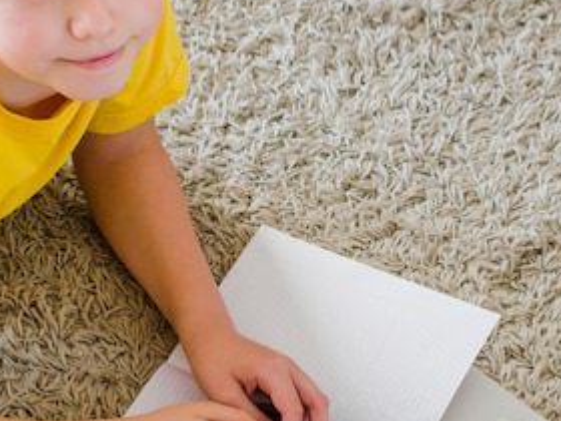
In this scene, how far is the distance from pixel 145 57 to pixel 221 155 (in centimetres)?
21

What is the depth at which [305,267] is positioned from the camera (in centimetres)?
115

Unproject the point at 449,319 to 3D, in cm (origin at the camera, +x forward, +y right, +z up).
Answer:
(111, 14, -9)

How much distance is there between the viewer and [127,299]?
3.78 ft

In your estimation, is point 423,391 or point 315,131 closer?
point 423,391

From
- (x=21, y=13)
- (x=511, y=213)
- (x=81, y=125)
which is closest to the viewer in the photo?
(x=21, y=13)

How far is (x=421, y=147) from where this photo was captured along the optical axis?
129cm

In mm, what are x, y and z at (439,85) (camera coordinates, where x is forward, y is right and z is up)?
(1338, 158, 125)

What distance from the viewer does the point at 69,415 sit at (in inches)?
42.5

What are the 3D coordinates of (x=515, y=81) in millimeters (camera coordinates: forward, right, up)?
(1349, 234, 129)

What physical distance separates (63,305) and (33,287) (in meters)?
0.03

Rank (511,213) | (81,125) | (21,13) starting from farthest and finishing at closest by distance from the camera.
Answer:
1. (511,213)
2. (81,125)
3. (21,13)

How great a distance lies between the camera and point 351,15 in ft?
4.53

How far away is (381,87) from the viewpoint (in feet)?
4.36

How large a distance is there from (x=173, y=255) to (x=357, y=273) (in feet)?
0.52

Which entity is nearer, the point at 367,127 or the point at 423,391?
the point at 423,391

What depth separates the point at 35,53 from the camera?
84cm

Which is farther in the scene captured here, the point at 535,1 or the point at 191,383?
the point at 535,1

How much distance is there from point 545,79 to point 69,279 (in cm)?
53

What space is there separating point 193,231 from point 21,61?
33 centimetres

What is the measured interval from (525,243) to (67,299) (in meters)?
0.42

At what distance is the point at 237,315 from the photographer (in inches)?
44.0

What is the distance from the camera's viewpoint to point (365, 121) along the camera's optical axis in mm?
1303
